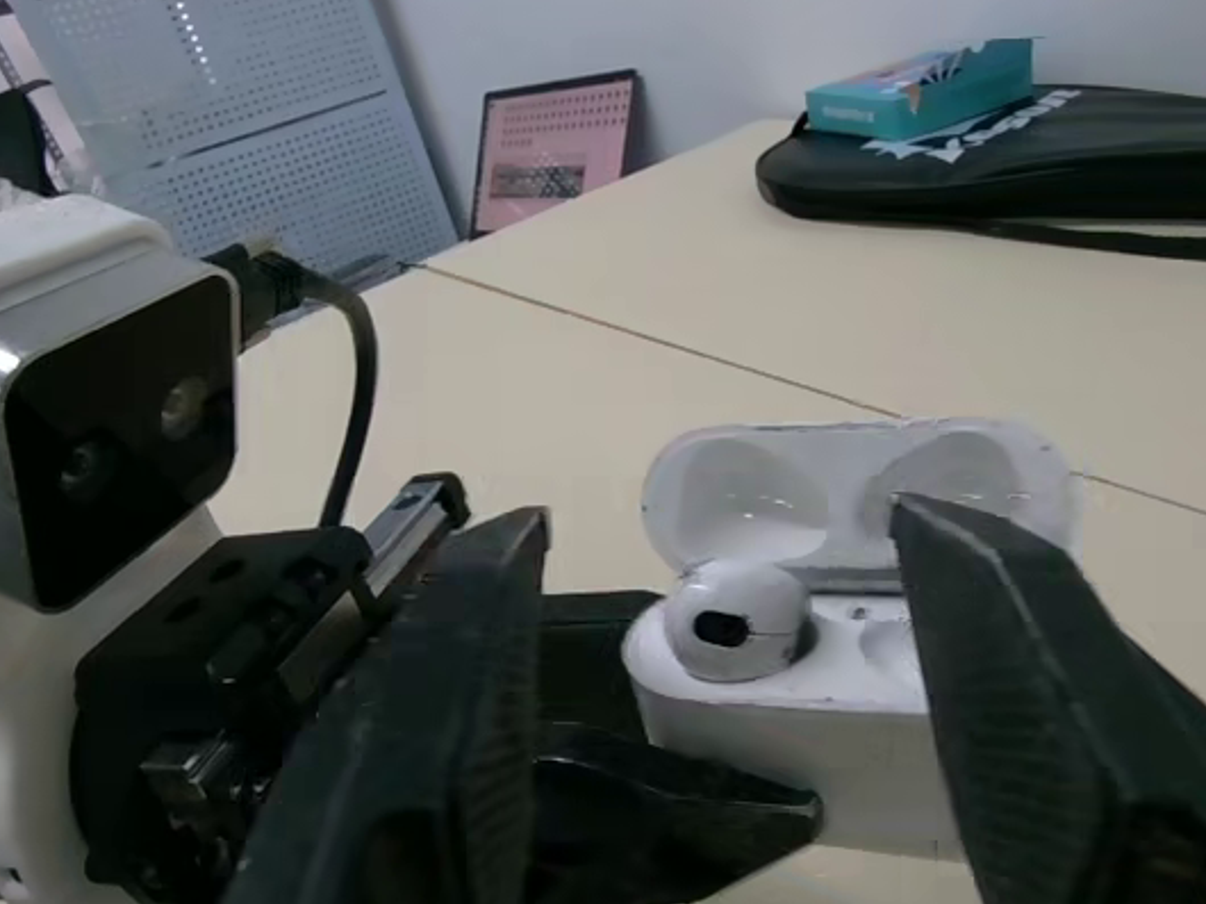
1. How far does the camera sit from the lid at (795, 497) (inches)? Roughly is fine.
Roughly 5 inches.
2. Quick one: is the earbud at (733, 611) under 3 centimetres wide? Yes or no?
yes
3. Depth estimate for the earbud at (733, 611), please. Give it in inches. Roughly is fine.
It's roughly 4 inches from the lens.
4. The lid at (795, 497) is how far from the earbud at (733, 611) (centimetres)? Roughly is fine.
2 centimetres or so.
